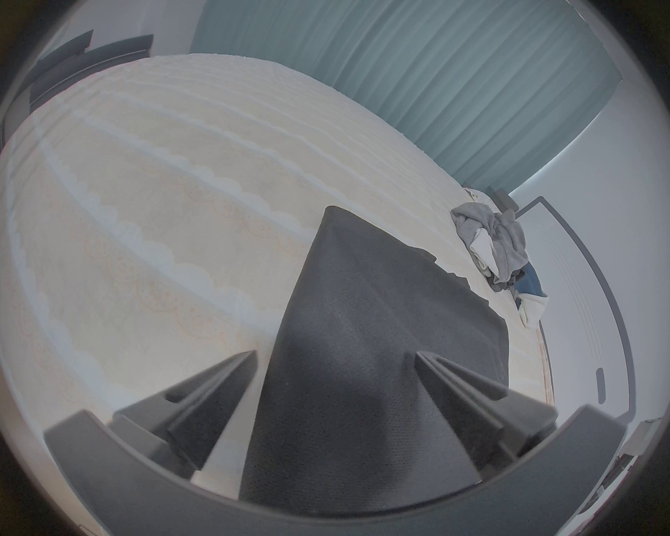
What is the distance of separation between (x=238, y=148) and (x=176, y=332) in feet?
0.588

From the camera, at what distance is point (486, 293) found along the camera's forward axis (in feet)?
0.991

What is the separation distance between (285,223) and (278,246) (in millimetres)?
24

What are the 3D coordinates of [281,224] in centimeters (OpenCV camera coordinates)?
(-4.1, -3.4, 13.7)

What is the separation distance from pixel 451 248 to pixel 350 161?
233 millimetres

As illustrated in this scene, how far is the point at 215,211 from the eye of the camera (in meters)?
0.113

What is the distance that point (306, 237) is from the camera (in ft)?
0.466

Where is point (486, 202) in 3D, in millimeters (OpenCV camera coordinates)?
(948, -405, 876)

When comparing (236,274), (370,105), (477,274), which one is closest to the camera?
(236,274)

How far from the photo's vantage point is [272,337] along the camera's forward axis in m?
0.095

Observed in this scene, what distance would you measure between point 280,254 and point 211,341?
0.070 meters

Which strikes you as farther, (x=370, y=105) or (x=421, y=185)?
(x=370, y=105)

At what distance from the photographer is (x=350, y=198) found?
0.202 metres

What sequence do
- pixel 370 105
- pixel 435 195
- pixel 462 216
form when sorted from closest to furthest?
pixel 462 216
pixel 435 195
pixel 370 105

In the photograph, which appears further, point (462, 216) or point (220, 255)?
point (462, 216)

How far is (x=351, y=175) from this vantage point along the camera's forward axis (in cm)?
23.5

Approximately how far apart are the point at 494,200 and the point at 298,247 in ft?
5.891

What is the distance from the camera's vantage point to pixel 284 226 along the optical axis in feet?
0.451

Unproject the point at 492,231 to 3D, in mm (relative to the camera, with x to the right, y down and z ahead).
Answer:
(389, -87, 351)

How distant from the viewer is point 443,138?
1.054m

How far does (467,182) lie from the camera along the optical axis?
125.5 centimetres

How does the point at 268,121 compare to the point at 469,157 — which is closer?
the point at 268,121

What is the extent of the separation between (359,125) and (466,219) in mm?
396
